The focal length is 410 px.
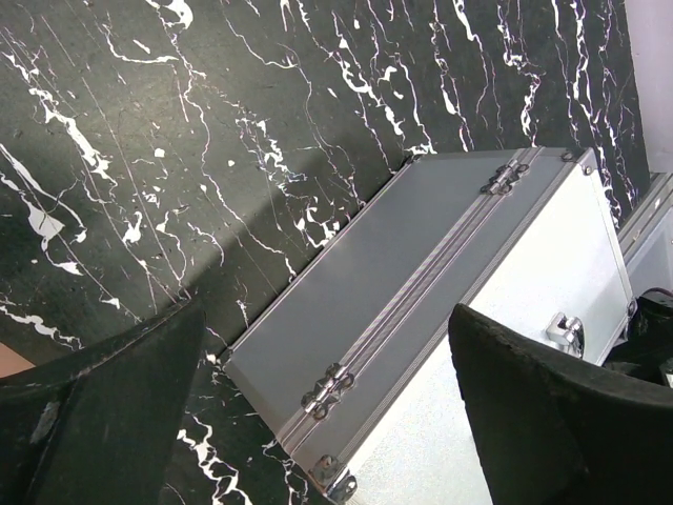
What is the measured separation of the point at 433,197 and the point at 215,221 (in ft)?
0.54

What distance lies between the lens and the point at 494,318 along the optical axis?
9.06 inches

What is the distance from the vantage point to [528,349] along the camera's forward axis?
0.10 m

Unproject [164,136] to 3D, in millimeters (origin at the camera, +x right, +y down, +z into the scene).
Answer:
(-108, -78, 270)

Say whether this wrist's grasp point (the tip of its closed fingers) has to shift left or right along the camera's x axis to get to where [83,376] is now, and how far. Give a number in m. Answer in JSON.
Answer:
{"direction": "left", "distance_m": 0.046}

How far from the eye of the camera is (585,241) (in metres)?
0.27

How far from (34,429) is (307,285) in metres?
0.26

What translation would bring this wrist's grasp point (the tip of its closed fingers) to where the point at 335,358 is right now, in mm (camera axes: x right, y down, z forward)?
(6, 42, 94)

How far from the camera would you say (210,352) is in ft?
1.03

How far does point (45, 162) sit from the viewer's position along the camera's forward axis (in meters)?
0.24

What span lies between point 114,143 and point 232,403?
210 mm

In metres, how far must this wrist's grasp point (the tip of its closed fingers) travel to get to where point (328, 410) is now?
0.09

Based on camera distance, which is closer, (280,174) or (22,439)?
(22,439)

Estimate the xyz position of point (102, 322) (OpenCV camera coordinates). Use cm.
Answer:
(-14.9, 4.4, 26.9)

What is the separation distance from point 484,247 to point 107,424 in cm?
21.4

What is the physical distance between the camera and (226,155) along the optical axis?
0.964ft

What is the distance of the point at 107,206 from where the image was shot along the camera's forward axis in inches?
10.23

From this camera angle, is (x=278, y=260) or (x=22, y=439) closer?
(x=22, y=439)

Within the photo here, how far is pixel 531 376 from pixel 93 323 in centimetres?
26.7

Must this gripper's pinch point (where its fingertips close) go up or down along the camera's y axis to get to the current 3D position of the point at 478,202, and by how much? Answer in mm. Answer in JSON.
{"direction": "up", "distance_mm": 55}

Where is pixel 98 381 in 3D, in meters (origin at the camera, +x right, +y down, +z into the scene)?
(-0.046, 0.025, 0.082)

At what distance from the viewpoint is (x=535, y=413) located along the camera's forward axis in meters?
0.08

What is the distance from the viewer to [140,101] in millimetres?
259

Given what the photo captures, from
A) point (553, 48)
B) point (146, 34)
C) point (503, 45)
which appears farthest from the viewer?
point (553, 48)

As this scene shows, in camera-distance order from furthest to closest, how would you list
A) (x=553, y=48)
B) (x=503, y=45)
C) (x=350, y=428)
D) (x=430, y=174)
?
(x=553, y=48), (x=503, y=45), (x=430, y=174), (x=350, y=428)

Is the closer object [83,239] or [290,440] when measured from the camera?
[290,440]

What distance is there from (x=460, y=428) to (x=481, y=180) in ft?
0.56
